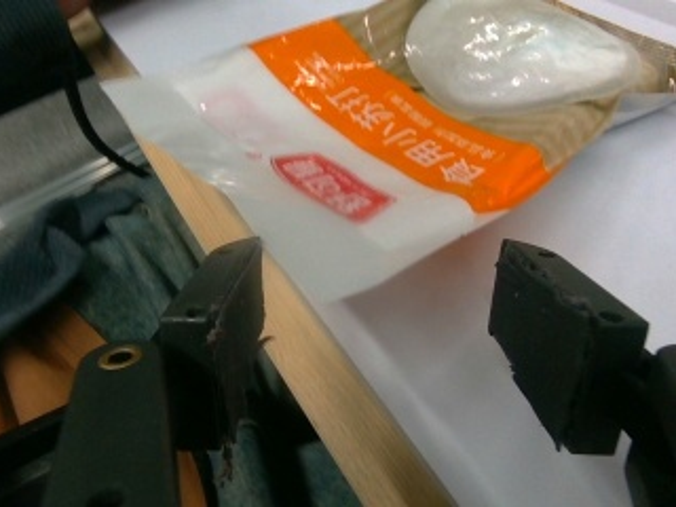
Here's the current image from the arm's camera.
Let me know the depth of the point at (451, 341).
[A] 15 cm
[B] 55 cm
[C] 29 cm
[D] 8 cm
A

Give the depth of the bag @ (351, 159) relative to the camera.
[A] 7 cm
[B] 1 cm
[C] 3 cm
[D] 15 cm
D

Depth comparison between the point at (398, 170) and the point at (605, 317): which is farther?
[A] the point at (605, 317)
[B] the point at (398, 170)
B

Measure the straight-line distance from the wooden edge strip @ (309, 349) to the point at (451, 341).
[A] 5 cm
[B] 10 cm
A

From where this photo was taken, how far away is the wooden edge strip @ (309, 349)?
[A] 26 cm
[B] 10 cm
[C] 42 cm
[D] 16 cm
D

